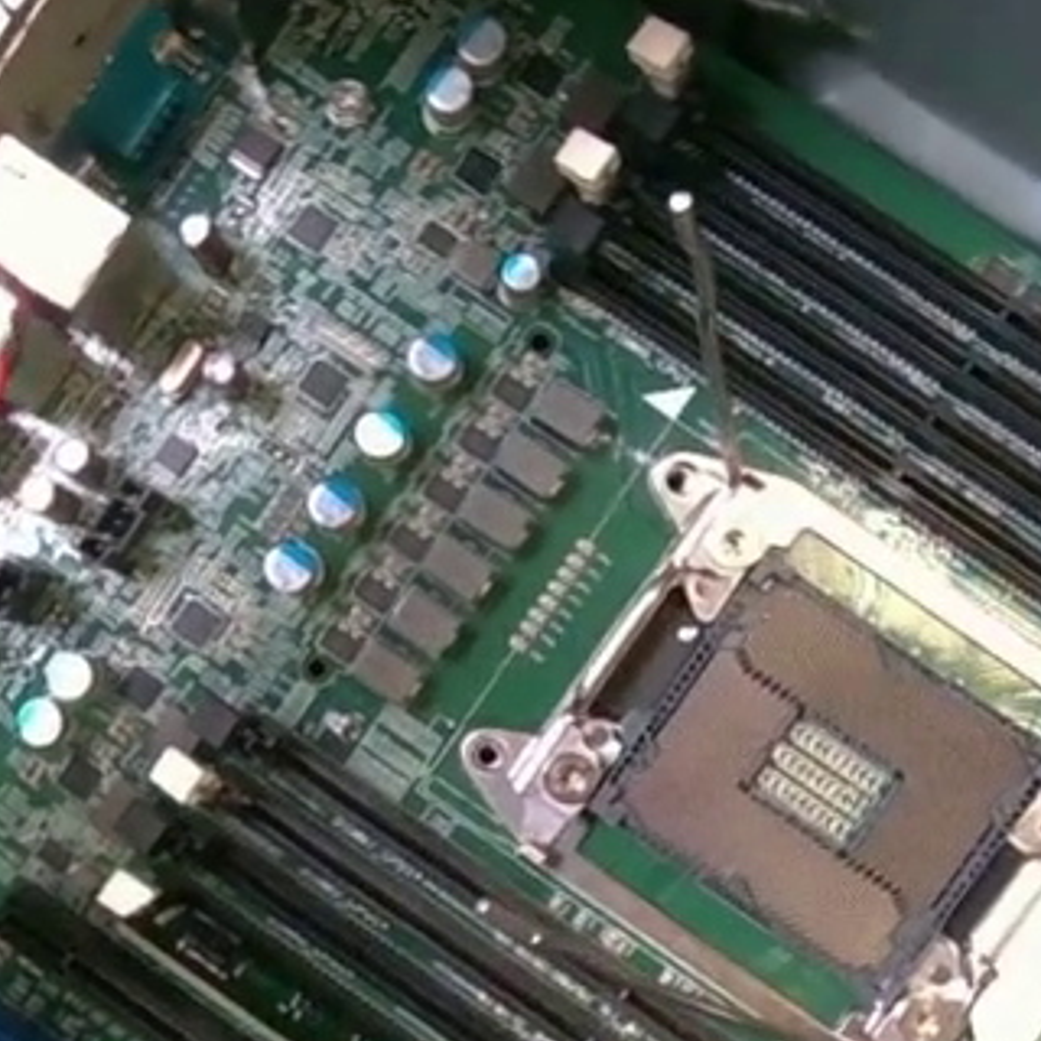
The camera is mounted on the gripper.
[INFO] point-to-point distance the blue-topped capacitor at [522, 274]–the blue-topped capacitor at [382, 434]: 3.4 cm
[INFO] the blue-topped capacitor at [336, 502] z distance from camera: 21.0 cm
